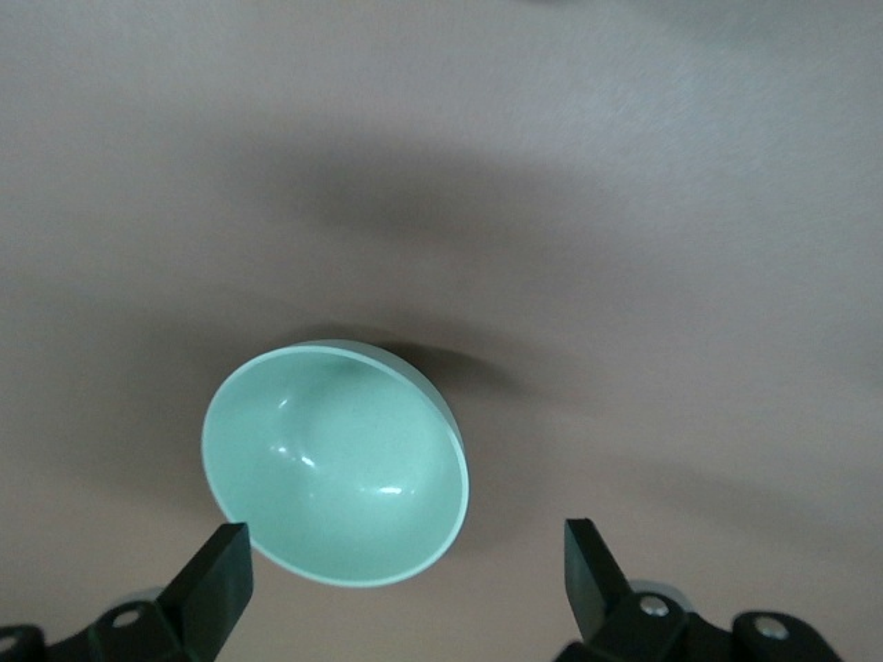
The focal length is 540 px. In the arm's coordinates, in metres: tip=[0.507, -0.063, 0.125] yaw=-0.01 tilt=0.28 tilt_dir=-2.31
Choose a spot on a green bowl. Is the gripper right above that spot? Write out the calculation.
Green bowl: at (333, 444)
Where the gripper would land: (466, 370)
Gap right in the image ≈ -0.078 m
Gap up in the image ≈ -0.049 m
Image right, in the arm's axes = (cos(yaw), sin(yaw)) = (cos(-0.01), sin(-0.01)) = (1.000, -0.010)
Image up, in the arm's axes = (-sin(yaw), cos(yaw)) = (0.010, 1.000)
Move = gap right × image right + gap up × image up = -0.078 × (1.000, -0.010) + (-0.049) × (0.010, 1.000) = (-0.078, -0.048) m
Goal = tip + move = (0.507, -0.063) + (-0.078, -0.048) = (0.429, -0.111) m
Distance to move = √((-0.078)² + (-0.048)²) = 0.092 m
Lined up (within 0.02 m)? 0.092 ≥ 0.02, so no
